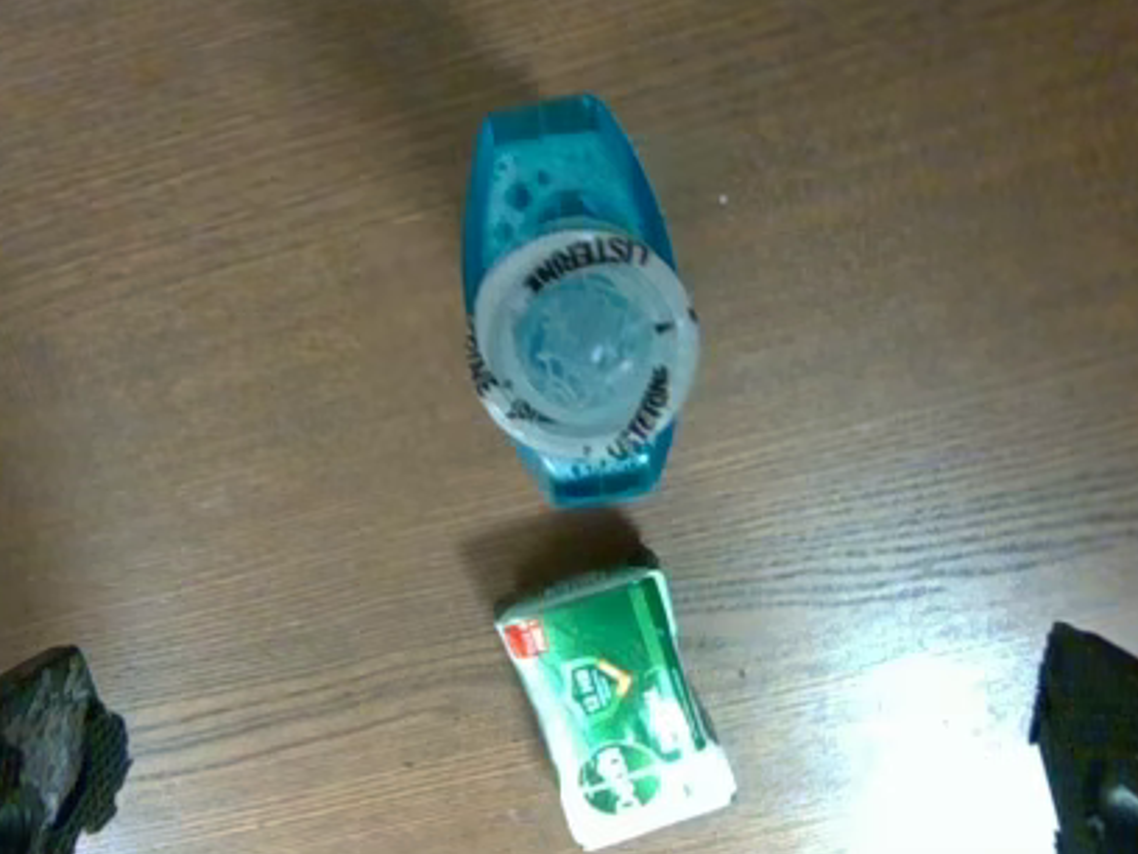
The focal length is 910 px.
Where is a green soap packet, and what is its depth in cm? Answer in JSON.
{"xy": [640, 760], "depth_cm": 28.7}
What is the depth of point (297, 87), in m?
0.285
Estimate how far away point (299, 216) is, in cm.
29.2
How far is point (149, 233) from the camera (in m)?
0.294
